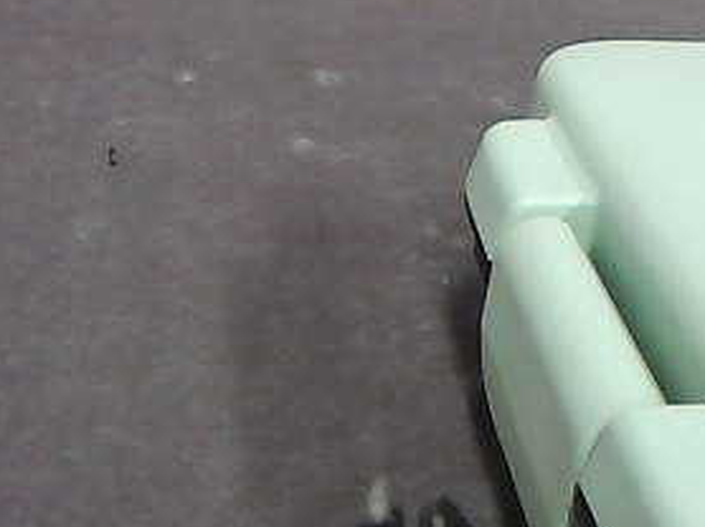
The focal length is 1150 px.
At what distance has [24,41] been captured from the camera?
545mm

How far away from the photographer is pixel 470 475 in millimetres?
305

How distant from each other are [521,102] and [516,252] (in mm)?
256

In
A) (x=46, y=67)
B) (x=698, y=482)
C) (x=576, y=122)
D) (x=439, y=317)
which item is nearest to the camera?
(x=698, y=482)

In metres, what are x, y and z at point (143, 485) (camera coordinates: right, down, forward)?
(-0.053, 0.057, 0.298)

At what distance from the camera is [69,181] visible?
0.432 meters

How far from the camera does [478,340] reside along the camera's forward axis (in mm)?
357

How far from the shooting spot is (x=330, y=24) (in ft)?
1.917

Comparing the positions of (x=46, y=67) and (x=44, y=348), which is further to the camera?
(x=46, y=67)

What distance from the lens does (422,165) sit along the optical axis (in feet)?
1.494

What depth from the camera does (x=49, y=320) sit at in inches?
14.06

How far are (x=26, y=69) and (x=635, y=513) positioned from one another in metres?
0.396

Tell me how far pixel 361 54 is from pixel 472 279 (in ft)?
0.659

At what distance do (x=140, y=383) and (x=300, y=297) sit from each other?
6.4 centimetres

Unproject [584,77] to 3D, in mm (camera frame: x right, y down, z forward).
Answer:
(65, -52, 320)

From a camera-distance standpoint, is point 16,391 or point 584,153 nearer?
point 584,153

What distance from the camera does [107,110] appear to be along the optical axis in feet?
1.594

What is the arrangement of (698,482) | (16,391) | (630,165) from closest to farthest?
(698,482)
(630,165)
(16,391)

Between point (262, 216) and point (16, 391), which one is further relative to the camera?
point (262, 216)

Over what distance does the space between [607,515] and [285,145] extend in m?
0.286

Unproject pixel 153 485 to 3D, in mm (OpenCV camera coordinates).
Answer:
(-51, 57, 298)

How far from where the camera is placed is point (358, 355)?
348 millimetres

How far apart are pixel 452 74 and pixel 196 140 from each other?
13.5 centimetres
